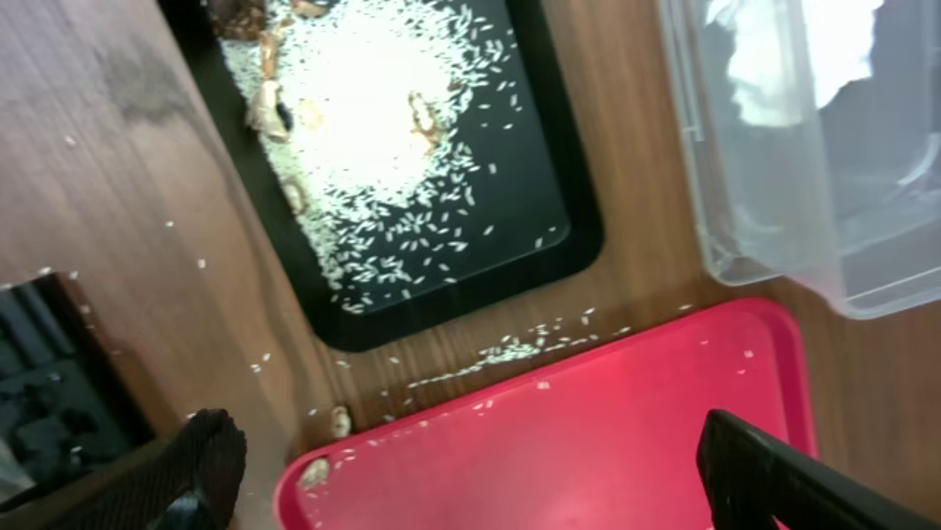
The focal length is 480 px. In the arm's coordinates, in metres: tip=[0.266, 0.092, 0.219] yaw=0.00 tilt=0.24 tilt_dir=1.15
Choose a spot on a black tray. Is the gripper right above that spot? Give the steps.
Black tray: at (537, 196)
Spot straight below the gripper: (434, 236)
Gap right in the picture ≈ 0.068 m
Gap up in the picture ≈ 0.027 m
Picture right, in the arm's axes = (cos(yaw), sin(yaw)) = (cos(0.00), sin(0.00)) = (1.000, 0.000)
Picture up, in the arm's axes = (-sin(yaw), cos(yaw)) = (0.000, 1.000)
Move = gap right × picture right + gap up × picture up = 0.068 × (1.000, 0.000) + 0.027 × (0.000, 1.000) = (0.068, 0.027) m
Goal = tip + move = (0.266, 0.092) + (0.068, 0.027) = (0.334, 0.119) m
Distance to move = √(0.068² + 0.027²) = 0.073 m
Lined up (within 0.02 m)? 0.073 ≥ 0.02, so no
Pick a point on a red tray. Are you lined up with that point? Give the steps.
Red tray: at (560, 449)
Spot straight below the gripper: (434, 236)
Gap right in the picture ≈ 0.097 m
Gap up in the picture ≈ -0.170 m
Picture right, in the arm's axes = (cos(yaw), sin(yaw)) = (cos(0.00), sin(0.00)) = (1.000, 0.000)
Picture up, in the arm's axes = (-sin(yaw), cos(yaw)) = (0.000, 1.000)
Move = gap right × picture right + gap up × picture up = 0.097 × (1.000, 0.000) + (-0.170) × (0.000, 1.000) = (0.097, -0.170) m
Goal = tip + move = (0.266, 0.092) + (0.097, -0.170) = (0.363, -0.078) m
Distance to move = √(0.097² + (-0.170)²) = 0.196 m
Lined up (within 0.02 m)? 0.196 ≥ 0.02, so no
